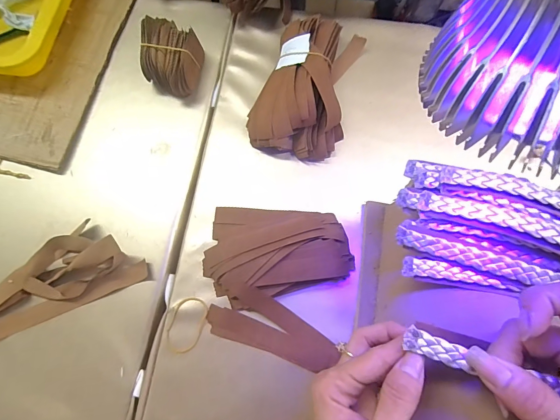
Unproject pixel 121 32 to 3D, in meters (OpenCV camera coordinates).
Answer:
(-0.202, -0.226, 0.421)

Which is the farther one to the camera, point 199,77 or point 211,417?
point 199,77

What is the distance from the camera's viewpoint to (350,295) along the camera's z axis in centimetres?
33.3

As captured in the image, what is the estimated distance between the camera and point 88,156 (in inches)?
14.78

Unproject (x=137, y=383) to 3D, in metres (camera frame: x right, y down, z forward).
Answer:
(-0.134, 0.162, 0.314)

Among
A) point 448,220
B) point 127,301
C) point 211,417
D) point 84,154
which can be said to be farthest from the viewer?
point 84,154

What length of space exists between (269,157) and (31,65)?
30.4 cm

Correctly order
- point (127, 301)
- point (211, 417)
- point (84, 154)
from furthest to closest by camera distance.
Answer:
point (84, 154) > point (127, 301) > point (211, 417)

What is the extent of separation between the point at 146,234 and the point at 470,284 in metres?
0.300

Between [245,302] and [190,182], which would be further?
[190,182]

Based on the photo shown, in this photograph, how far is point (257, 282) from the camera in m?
0.317

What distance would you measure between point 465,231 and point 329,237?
0.128 m

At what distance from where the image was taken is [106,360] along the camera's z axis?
0.320 meters

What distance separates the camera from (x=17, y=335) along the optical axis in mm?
320

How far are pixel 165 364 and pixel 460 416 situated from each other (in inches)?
9.65

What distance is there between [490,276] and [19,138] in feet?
1.545

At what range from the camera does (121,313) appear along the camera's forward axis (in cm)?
33.6

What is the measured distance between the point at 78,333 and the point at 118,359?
0.048 metres

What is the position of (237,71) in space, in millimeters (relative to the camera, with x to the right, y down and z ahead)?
(-51, -167, 401)

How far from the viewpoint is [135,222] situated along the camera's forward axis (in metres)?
0.358

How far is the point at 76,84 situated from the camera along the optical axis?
0.393m

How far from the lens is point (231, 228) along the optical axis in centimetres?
34.8

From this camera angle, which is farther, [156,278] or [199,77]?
[199,77]
